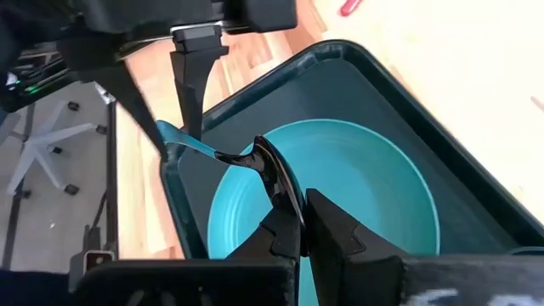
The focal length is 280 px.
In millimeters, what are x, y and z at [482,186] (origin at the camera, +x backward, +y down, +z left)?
(-289, 35, -217)

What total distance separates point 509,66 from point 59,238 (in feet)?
6.390

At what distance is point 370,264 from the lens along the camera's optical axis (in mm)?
49

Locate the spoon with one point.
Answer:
(246, 157)

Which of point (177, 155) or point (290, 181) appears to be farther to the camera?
point (177, 155)

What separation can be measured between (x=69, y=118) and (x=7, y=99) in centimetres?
147.2

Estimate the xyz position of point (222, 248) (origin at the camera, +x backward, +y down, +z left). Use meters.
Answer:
(-0.334, 0.115, 0.067)

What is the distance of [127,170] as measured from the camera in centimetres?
45.3

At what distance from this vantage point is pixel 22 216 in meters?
1.619

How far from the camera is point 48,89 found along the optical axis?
0.600m

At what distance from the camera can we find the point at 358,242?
2.54 inches

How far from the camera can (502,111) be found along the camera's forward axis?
323 mm

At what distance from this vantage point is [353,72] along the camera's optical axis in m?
0.398

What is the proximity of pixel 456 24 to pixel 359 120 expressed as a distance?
198 mm

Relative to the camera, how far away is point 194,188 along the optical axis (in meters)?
0.401

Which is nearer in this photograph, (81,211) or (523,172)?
(523,172)

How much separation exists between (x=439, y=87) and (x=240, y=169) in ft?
0.915

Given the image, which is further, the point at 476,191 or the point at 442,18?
the point at 442,18
